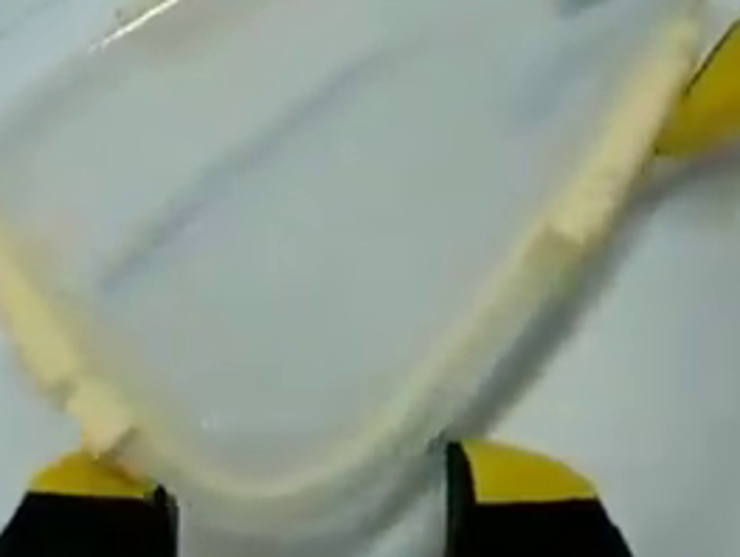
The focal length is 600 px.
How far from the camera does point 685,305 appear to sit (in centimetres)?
14.7

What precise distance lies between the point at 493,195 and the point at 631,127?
44 mm

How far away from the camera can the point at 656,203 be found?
16.5 centimetres

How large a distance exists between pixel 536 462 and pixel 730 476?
62 millimetres

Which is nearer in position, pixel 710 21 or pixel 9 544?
pixel 9 544

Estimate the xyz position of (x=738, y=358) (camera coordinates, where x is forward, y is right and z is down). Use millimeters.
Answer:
(136, 98, 26)

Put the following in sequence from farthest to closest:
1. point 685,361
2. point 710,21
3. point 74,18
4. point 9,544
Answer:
point 74,18, point 710,21, point 685,361, point 9,544

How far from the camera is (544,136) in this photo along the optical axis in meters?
0.169

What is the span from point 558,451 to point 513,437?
0.038 feet

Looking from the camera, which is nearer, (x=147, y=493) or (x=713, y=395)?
(x=147, y=493)

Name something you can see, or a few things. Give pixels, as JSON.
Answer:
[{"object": "clear plastic food container", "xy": [324, 189]}]

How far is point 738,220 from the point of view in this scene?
0.158 meters

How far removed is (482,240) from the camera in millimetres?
149

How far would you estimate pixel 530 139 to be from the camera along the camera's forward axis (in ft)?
0.550

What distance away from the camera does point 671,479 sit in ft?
0.408

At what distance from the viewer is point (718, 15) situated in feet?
0.692

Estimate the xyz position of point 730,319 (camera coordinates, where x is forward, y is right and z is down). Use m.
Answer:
(0.142, 0.099, 0.016)

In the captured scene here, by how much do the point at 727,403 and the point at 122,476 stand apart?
13.8 centimetres
